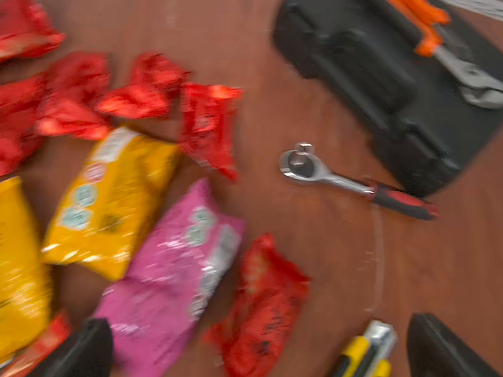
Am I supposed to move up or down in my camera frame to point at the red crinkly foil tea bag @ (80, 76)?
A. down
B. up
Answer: B
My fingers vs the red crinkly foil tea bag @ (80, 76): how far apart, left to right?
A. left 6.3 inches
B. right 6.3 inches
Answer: A
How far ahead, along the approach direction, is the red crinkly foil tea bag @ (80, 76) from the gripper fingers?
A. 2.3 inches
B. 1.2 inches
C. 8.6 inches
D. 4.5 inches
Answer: C
